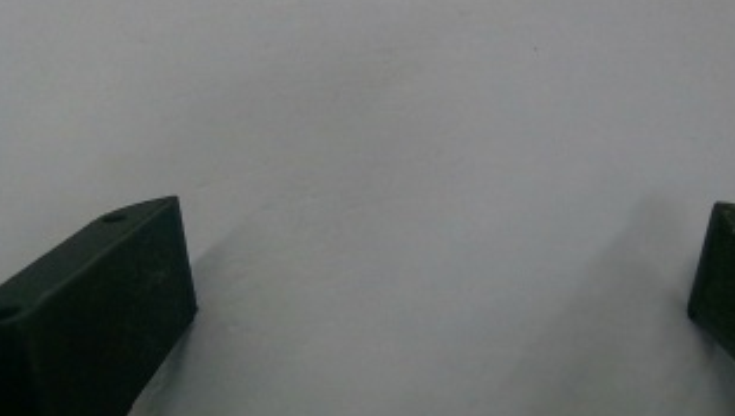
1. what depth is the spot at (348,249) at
10 cm
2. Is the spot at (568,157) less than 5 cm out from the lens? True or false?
False
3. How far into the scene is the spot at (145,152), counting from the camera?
11 cm
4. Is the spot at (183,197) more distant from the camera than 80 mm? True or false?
True
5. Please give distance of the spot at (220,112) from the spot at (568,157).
8 cm
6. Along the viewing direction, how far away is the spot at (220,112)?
12 cm
